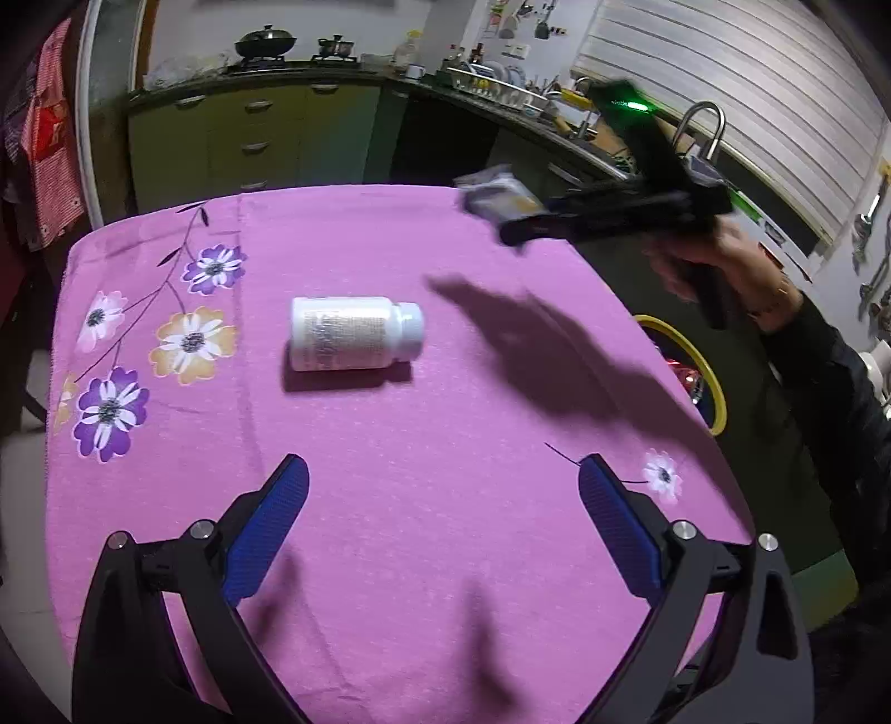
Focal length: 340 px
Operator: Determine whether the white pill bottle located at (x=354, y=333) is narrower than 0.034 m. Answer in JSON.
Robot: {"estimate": false}
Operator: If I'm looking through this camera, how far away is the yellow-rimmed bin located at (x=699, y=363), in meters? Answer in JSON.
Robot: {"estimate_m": 0.487}
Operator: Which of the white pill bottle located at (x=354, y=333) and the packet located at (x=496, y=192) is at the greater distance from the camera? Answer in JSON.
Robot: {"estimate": "packet"}
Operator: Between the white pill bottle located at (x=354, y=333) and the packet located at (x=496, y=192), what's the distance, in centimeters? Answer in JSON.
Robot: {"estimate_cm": 15.8}
